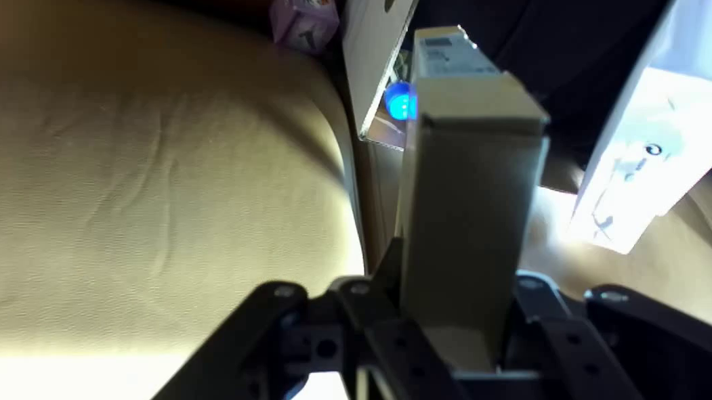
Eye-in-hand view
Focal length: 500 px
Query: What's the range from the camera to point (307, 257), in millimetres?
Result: 408 millimetres
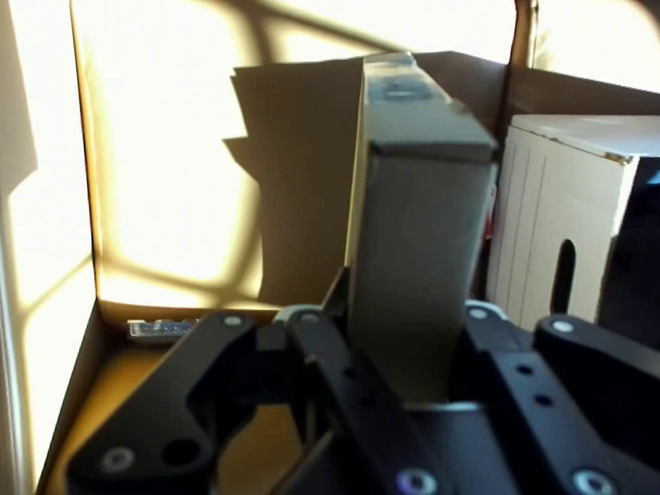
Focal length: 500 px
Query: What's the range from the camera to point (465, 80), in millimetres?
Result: 691 millimetres
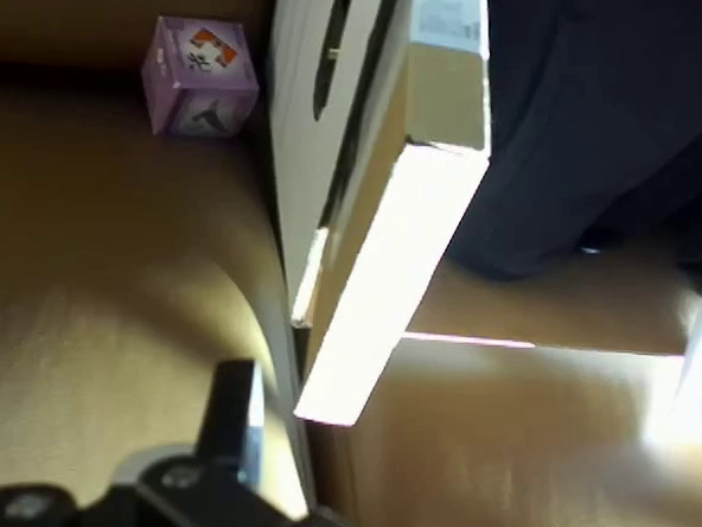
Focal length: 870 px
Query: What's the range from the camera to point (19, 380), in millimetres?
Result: 453 millimetres
